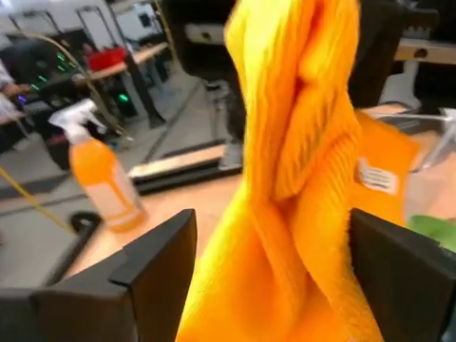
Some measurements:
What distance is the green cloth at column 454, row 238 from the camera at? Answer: 345 millimeters, roughly.
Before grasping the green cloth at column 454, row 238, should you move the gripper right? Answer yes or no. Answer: Yes.
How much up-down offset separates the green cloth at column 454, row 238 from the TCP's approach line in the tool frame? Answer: I'd say 131 millimeters down.
